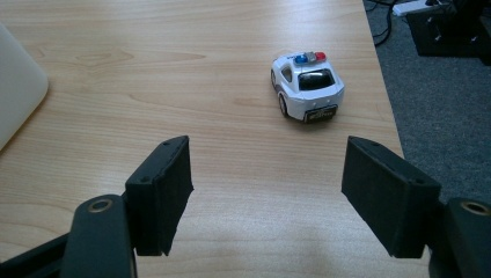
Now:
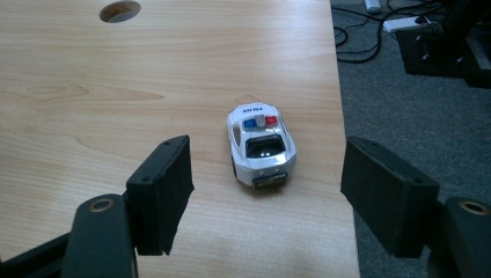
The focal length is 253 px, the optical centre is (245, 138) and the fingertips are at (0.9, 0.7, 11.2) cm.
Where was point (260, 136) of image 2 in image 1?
[310, 70]
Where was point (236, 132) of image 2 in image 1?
[286, 72]
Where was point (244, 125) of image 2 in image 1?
[296, 61]
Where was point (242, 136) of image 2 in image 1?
[294, 72]
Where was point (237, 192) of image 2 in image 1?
[287, 130]
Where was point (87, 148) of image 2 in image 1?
[140, 102]
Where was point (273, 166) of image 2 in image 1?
[325, 96]
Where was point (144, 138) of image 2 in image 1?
[192, 91]
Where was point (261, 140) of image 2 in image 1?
[312, 74]
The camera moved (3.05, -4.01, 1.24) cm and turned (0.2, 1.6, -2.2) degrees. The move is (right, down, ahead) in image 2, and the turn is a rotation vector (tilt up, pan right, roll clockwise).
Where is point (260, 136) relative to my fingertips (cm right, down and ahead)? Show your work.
Same point in image 1: (310, 70)
Lens distortion: small
With the camera's turn undone = (310, 70) rotated by (-0.2, -1.6, 2.2) degrees = (305, 74)
Parallax in y = 74 - 136 = -62 px
Pixels from centre = 74 - 138 = -64 px
Depth = (focal length * move down - pixels from centre * move ahead) / parallax = (253 * (-4.01) - (-64) * 1.24) / (-62) = (-1014.53 - (-79.36)) / (-62) = -935.17 / (-62) = 15.1 cm
Right of the camera = (x - centre x) * depth / focal length = (260 - 245) * 15.1 / 253 = 0.9 cm
Down from the camera = (y - centre y) * depth / focal length = (136 - 138) * 15.1 / 253 = -0.1 cm
Offset = (right, down, depth) - fingertips = (0.9, -0.1, 15.1) - (0.9, 0.7, 11.2) = (0.0, -0.8, 3.9) cm
Would the fingertips close on that exact spot? no
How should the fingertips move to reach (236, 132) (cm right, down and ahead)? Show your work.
Same point in image 1: (286, 72)
Lens distortion: small
With the camera's turn undone = (286, 72) rotated by (-0.2, -1.6, 2.2) degrees = (281, 75)
Parallax in y = 75 - 132 = -57 px
Pixels from centre = 75 - 138 = -63 px
Depth = (focal length * move down - pixels from centre * move ahead) / parallax = (253 * (-4.01) - (-63) * 1.24) / (-57) = (-1014.53 - (-78.12)) / (-57) = -936.41 / (-57) = 16.4 cm
Right of the camera = (x - centre x) * depth / focal length = (236 - 245) * 16.4 / 253 = -0.6 cm
Down from the camera = (y - centre y) * depth / focal length = (132 - 138) * 16.4 / 253 = -0.4 cm
Offset = (right, down, depth) - fingertips = (-0.6, -0.4, 16.4) - (0.9, 0.7, 11.2) = (-1.5, -1.1, 5.2) cm
Would the fingertips close on that exact spot? no
